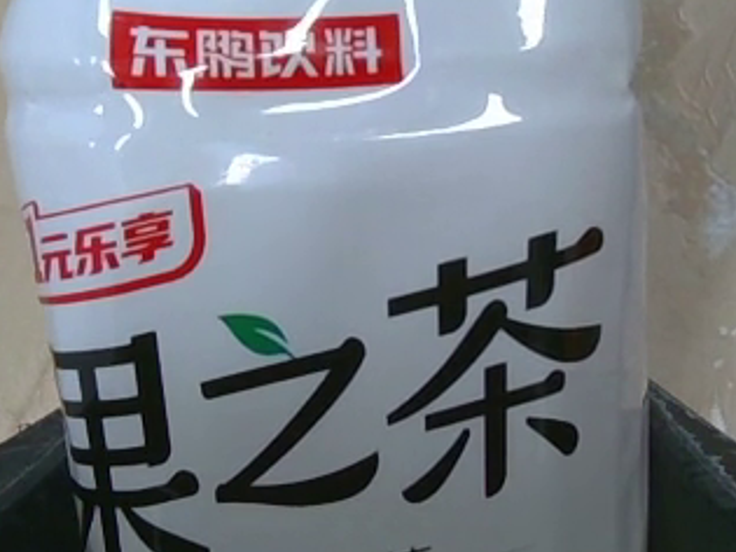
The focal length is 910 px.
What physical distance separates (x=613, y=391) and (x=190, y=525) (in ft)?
0.15

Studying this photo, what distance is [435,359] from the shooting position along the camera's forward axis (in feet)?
0.29

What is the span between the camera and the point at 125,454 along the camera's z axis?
9.4 cm

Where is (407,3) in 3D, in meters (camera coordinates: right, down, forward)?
(0.004, -0.025, 0.083)

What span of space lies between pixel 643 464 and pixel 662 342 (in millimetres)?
171

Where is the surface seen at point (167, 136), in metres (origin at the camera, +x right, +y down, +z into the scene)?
(-0.018, -0.013, 0.084)

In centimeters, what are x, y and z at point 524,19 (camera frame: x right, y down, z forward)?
(1.5, -2.4, 8.3)

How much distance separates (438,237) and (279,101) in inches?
0.76

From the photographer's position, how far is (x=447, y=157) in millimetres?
84

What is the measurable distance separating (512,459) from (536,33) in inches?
1.67

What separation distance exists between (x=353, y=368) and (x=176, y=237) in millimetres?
21

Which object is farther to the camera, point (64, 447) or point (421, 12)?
point (64, 447)

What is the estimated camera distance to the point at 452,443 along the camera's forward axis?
0.09m

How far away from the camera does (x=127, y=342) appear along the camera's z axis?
9.0 centimetres

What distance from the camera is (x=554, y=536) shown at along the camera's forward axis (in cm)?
9.7

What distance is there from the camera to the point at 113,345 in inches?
3.56

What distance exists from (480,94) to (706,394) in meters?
0.21

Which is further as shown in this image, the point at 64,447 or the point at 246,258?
the point at 64,447

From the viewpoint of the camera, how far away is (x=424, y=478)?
0.09 meters

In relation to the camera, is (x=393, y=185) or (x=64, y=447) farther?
(x=64, y=447)

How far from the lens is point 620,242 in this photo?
9.1 centimetres
